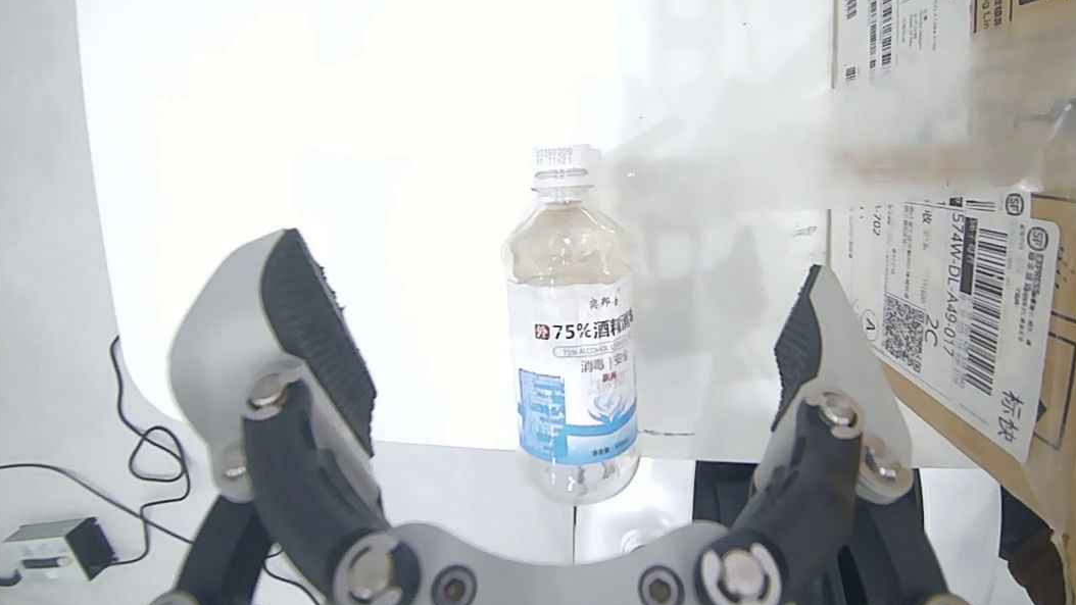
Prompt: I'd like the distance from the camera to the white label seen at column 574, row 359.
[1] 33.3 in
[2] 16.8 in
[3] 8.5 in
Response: [3]

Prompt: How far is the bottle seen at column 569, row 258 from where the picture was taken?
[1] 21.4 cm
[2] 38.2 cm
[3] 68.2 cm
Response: [1]

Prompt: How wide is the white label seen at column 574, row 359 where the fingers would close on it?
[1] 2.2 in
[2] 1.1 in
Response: [1]

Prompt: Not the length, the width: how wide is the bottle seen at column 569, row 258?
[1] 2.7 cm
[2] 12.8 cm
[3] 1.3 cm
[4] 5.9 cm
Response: [4]

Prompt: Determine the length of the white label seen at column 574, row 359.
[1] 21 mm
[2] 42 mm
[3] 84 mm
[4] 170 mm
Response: [3]

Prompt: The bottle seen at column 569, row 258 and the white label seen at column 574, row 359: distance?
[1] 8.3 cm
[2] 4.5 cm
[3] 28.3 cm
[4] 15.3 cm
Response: [2]

